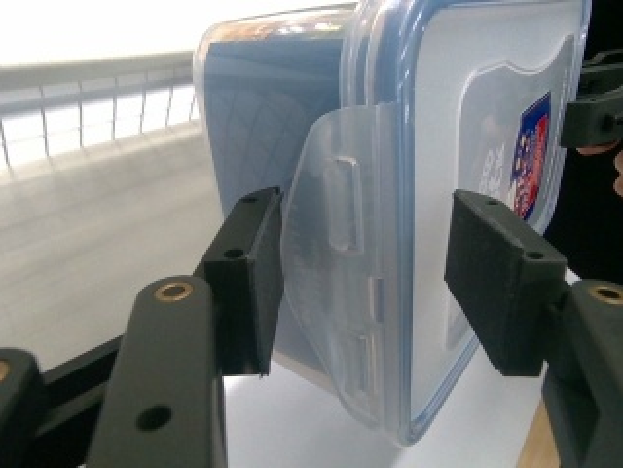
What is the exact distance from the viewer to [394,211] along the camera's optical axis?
104 mm

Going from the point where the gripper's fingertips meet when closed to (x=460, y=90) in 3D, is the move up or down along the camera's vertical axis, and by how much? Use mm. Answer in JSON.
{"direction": "up", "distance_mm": 48}

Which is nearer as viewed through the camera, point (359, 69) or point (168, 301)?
point (168, 301)

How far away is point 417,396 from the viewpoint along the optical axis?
16.6cm

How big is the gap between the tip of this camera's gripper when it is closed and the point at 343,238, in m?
0.013

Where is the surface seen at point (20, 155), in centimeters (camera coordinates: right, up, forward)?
(-20.6, 5.6, 31.3)

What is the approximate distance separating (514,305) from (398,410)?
8.3cm

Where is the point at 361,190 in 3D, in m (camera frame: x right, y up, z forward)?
(0.013, 0.011, 0.108)

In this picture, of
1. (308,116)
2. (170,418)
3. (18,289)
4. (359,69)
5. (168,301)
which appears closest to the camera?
(170,418)

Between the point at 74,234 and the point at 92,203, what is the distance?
3.0 centimetres

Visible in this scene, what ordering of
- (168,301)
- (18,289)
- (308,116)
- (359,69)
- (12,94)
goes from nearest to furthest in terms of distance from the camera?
(168,301), (359,69), (308,116), (18,289), (12,94)

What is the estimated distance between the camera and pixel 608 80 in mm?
242

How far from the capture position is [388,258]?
0.367 feet

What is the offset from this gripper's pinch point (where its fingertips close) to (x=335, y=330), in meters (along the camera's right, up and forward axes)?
(-0.009, -0.032, 0.037)

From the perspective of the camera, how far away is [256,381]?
28.9 centimetres

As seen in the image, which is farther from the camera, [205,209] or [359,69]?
[205,209]

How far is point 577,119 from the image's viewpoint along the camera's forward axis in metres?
0.200

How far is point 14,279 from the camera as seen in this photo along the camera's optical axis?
0.259 meters

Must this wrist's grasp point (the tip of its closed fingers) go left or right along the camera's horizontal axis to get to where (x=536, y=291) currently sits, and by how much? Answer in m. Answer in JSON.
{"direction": "right", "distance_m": 0.026}

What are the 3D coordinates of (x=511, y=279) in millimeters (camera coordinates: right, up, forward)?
(40, -9, 81)

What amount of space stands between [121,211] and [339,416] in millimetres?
214

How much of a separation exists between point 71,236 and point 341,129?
24.9cm

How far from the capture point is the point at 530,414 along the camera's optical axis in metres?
0.363

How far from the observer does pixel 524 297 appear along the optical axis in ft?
0.260

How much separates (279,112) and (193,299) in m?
0.072

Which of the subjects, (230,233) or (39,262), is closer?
(230,233)

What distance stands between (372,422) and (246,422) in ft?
0.455
